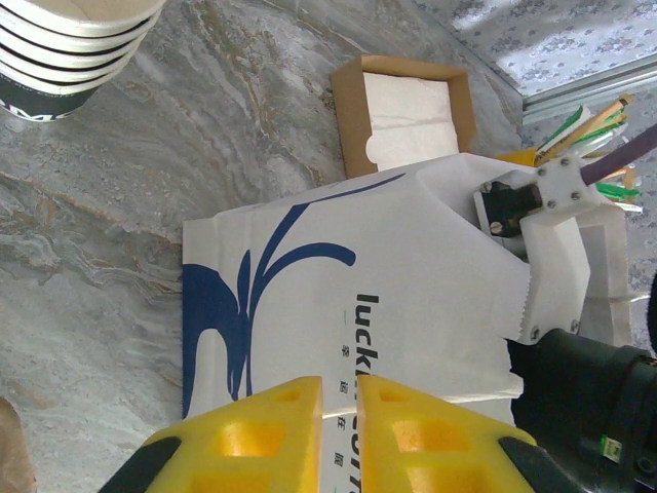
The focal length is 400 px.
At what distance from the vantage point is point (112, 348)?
1.046 feet

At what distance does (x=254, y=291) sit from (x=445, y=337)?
0.131 m

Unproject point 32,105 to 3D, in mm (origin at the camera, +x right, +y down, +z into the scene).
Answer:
(-188, -89, 249)

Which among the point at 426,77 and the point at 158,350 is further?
the point at 426,77

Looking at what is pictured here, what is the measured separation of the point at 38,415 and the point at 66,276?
100mm

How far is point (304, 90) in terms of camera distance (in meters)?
0.454

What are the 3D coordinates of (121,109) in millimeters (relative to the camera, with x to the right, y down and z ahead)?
(-177, -115, 333)

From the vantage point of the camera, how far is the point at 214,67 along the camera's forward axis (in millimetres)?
387

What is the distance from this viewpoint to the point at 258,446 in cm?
7.2

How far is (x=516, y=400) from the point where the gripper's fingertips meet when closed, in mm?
102

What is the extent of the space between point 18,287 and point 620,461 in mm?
357

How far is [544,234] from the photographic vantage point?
0.564ft

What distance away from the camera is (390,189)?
200mm

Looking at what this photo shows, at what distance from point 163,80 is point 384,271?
287 mm

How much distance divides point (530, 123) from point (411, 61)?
0.501 meters

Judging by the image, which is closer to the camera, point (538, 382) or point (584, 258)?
point (538, 382)

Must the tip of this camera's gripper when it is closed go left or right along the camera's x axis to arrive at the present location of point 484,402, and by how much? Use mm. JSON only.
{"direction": "right", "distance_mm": 60}

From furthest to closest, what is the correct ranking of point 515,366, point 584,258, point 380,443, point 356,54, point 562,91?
point 562,91 > point 356,54 > point 584,258 > point 515,366 > point 380,443

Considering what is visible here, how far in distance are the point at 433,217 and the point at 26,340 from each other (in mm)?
295

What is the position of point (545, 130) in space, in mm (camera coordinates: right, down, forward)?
(448, -245, 844)

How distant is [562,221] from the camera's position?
0.172 meters

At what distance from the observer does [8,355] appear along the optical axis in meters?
0.278

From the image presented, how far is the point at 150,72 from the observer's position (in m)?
0.349

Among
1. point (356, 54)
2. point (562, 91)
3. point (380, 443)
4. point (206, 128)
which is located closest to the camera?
point (380, 443)

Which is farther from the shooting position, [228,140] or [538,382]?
[228,140]

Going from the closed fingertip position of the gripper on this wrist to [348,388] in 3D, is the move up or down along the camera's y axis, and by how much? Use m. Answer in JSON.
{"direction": "down", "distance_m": 0.034}

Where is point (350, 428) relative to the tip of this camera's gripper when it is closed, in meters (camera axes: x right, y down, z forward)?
(0.007, 0.053, 0.102)
